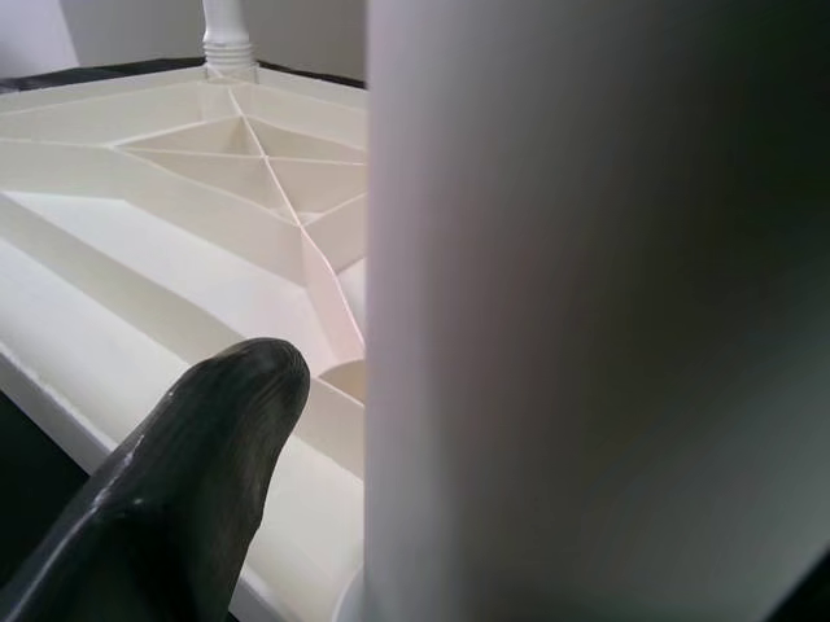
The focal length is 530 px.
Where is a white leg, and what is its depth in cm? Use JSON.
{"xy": [226, 39], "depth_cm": 51.0}
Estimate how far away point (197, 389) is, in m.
0.076
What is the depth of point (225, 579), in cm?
6.7
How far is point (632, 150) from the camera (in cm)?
6.2
